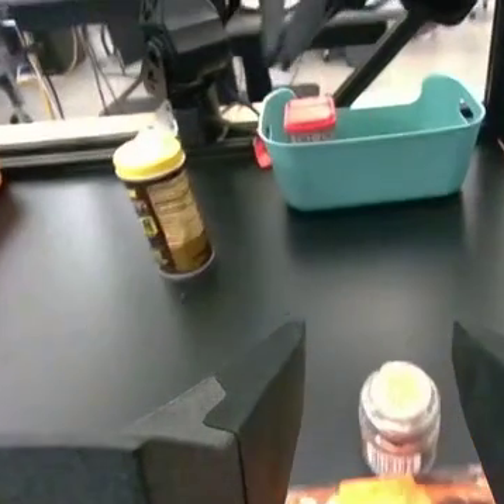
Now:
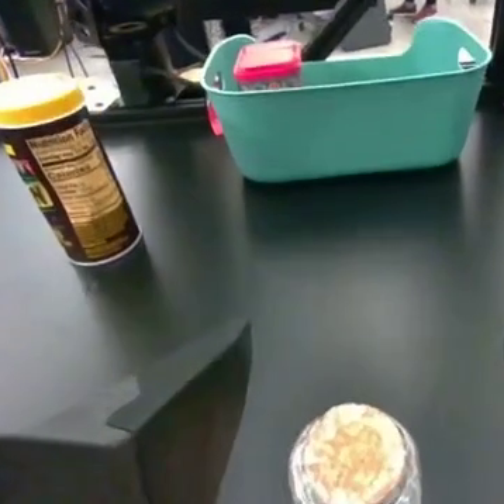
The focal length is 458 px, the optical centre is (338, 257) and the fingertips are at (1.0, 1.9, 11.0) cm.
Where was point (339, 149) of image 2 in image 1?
[366, 186]
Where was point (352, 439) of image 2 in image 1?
[400, 380]
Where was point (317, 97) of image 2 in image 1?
[350, 149]
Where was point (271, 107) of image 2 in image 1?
[314, 156]
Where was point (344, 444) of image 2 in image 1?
[396, 383]
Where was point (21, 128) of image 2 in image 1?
[145, 179]
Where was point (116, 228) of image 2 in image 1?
[199, 248]
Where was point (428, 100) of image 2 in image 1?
[436, 148]
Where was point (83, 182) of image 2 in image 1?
[181, 215]
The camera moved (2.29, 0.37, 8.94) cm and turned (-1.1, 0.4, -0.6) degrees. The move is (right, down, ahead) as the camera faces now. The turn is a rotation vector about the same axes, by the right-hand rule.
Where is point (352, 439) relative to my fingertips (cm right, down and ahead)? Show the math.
Same point in image 1: (400, 380)
Lens distortion: small
Without the rotation = (400, 380) rotated by (1.1, -0.4, 0.6) degrees = (395, 371)
Parallax in y = 371 - 439 = -68 px
Pixels from centre = 371 - 257 = 114 px
Depth = (focal length × move down - pixels from centre × move ahead) / parallax = (458 × 0.37 - 114 × 8.94) / (-68) = (169.46 - 1019.16) / (-68) = -849.7 / (-68) = 12.5 cm
Right of the camera = (x - centre x) × depth / focal length = (352 - 338) × 12.5 / 458 = 0.4 cm
Down from the camera = (y - centre y) × depth / focal length = (439 - 257) × 12.5 / 458 = 5.0 cm
Offset = (right, down, depth) - fingertips = (0.4, 5.0, 12.5) - (1.0, 1.9, 11.0) = (-0.6, 3.1, 1.5) cm
Would the fingertips close on that exact spot? no
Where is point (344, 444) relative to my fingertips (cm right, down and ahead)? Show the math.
Same point in image 1: (396, 383)
Lens distortion: small
Without the rotation = (396, 383) rotated by (1.1, -0.4, 0.6) degrees = (391, 374)
Parallax in y = 374 - 444 = -70 px
Pixels from centre = 374 - 257 = 117 px
Depth = (focal length × move down - pixels from centre × move ahead) / parallax = (458 × 0.37 - 117 × 8.94) / (-70) = (169.46 - 1045.98) / (-70) = -876.52 / (-70) = 12.5 cm
Right of the camera = (x - centre x) × depth / focal length = (344 - 338) × 12.5 / 458 = 0.2 cm
Down from the camera = (y - centre y) × depth / focal length = (444 - 257) × 12.5 / 458 = 5.1 cm
Offset = (right, down, depth) - fingertips = (0.2, 5.1, 12.5) - (1.0, 1.9, 11.0) = (-0.8, 3.2, 1.5) cm
Would the fingertips close on that exact spot? no
